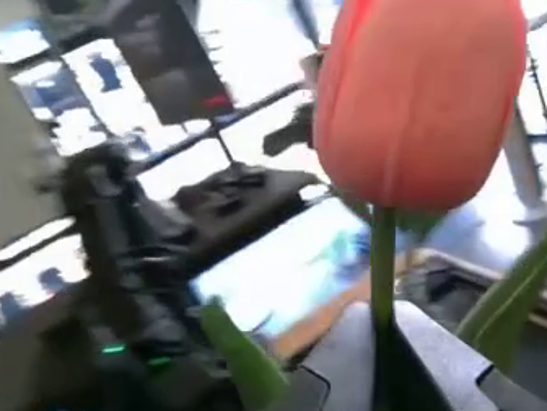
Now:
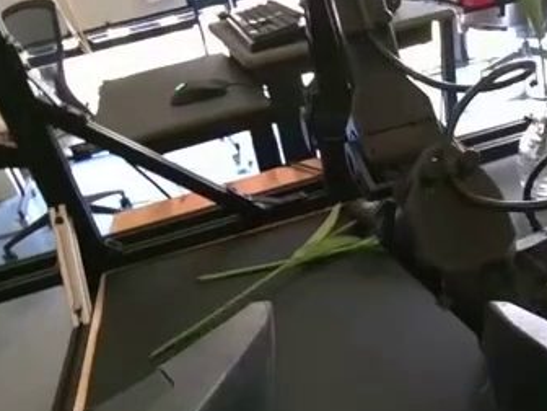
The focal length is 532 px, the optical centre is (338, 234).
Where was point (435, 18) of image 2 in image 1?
[301, 187]
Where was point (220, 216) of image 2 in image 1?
out of view
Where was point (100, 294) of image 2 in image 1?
out of view
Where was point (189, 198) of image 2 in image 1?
out of view
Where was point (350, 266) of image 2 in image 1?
out of view
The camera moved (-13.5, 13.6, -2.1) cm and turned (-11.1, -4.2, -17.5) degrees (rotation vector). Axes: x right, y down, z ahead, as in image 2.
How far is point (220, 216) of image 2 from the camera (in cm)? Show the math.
Same point in image 1: out of view, so can't triangulate
Depth by eye ≈ 78.1 cm
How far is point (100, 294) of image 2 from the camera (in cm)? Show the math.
Same point in image 1: out of view, so can't triangulate
Depth by eye ≈ 67.4 cm
